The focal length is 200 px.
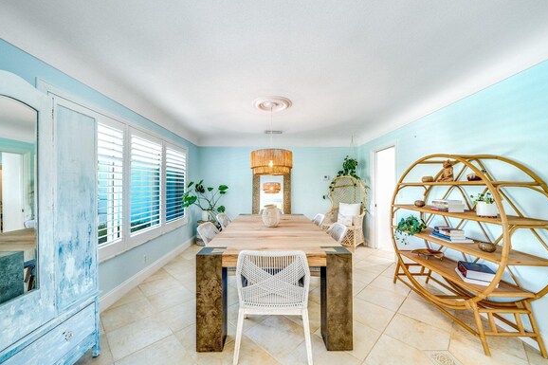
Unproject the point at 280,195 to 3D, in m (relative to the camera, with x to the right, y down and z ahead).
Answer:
(0.14, 0.32, 5.01)

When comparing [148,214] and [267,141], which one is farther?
[267,141]

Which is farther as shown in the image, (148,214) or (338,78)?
(148,214)

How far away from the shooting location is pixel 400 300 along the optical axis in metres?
2.36

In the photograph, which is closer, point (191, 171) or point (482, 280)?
point (482, 280)

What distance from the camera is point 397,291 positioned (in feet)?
8.35

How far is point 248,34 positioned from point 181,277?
10.1ft

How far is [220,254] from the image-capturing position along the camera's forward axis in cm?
158

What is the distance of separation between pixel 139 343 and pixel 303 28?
2.83 meters

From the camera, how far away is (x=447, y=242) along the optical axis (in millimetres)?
1995

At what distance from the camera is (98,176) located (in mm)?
2139

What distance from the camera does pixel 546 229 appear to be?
5.32ft

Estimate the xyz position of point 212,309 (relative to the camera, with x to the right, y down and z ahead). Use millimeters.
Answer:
(-490, 1009, 1599)

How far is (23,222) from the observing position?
3.79 feet

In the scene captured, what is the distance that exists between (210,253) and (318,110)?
2507 millimetres

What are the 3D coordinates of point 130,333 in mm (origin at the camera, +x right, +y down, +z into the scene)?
(-1302, 1359, 1812)

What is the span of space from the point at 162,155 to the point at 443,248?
4315 millimetres

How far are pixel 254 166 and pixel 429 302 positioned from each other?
102 inches

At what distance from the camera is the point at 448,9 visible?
1301 mm

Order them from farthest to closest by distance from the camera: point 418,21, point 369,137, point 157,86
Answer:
1. point 369,137
2. point 157,86
3. point 418,21

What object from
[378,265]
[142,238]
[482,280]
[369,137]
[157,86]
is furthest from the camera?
[369,137]

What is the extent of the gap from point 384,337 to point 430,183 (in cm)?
155

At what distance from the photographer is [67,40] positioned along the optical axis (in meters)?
1.58
